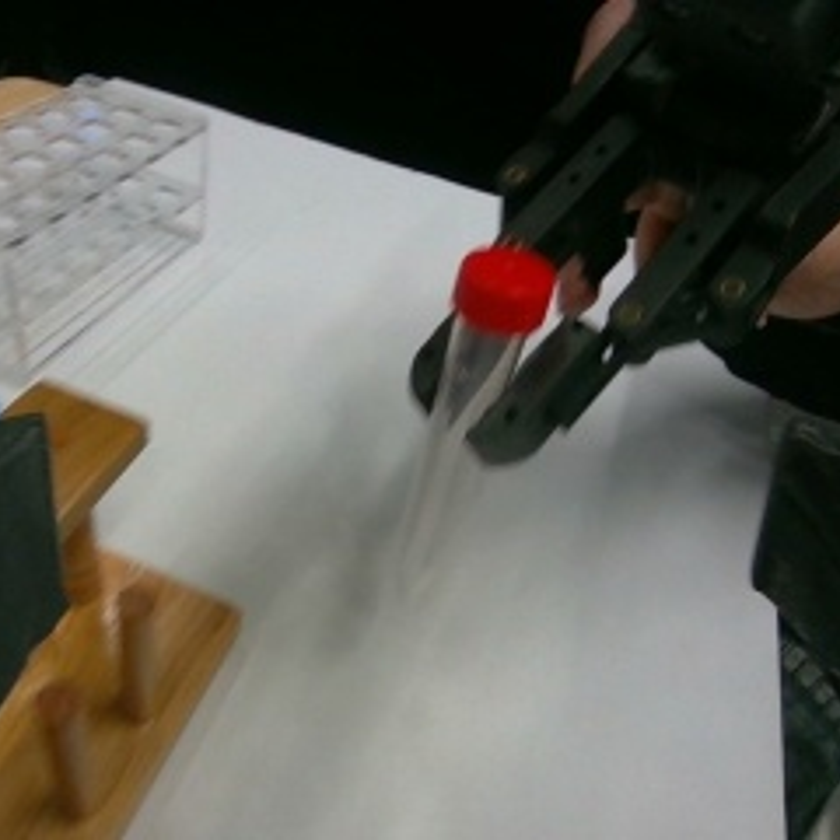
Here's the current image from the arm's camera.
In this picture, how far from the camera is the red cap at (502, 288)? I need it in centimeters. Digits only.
15.9

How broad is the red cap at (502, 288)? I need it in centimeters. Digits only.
2.0

